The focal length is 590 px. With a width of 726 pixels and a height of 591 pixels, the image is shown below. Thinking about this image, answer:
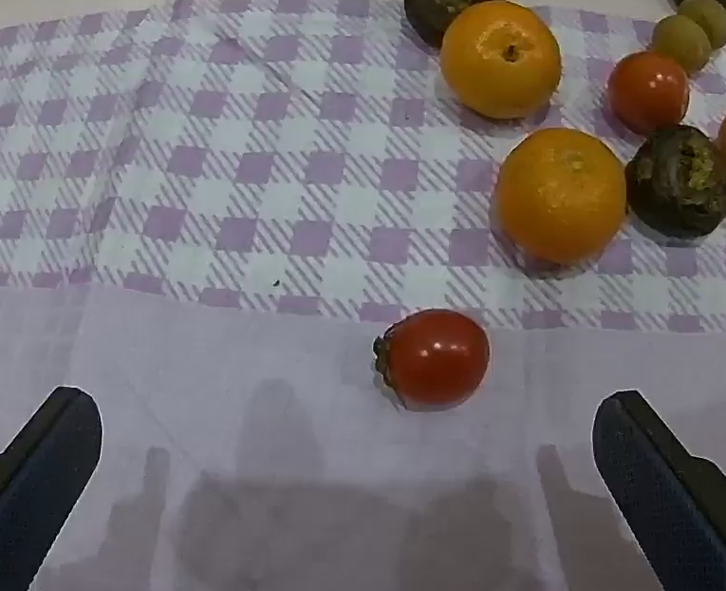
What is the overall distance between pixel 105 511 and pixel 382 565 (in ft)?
0.339

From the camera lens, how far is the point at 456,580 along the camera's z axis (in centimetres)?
18.2

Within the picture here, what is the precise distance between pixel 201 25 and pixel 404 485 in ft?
0.691

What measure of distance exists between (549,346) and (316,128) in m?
0.127

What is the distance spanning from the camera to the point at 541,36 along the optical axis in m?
0.200

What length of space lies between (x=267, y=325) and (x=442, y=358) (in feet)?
0.226

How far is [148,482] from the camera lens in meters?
0.198

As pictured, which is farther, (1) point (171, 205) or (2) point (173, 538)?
(1) point (171, 205)

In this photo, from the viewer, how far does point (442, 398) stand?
18.9 centimetres

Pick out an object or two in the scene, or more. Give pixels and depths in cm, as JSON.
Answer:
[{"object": "fruits", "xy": [560, 196], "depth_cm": 18.5}, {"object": "desk", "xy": [59, 148], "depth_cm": 24.1}]

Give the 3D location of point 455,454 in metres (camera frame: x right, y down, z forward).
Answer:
(0.032, 0.055, 0.197)

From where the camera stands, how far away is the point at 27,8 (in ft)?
0.823

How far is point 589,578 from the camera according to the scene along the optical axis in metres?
0.178

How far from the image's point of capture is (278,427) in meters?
0.202

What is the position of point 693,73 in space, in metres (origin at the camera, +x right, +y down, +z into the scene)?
(0.155, -0.098, 0.227)

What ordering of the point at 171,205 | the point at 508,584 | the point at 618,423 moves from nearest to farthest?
the point at 618,423 → the point at 508,584 → the point at 171,205

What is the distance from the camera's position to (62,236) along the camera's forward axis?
231 mm

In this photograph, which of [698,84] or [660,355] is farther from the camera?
[698,84]
